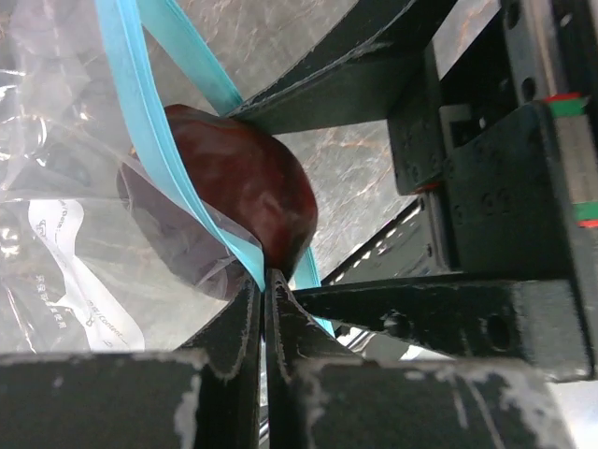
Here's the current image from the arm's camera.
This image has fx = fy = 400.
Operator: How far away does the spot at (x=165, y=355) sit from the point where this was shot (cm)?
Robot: 3
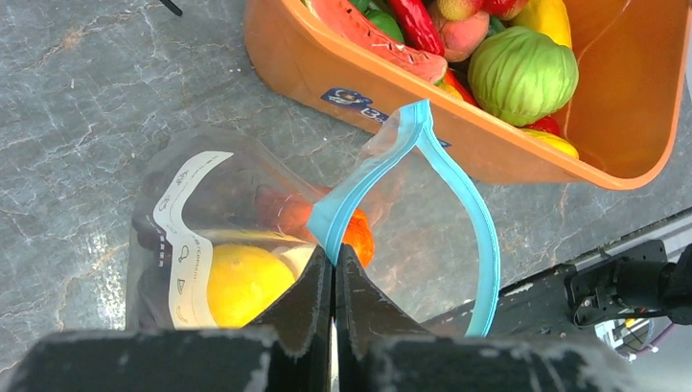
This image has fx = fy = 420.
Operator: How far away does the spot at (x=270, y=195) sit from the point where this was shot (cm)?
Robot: 37
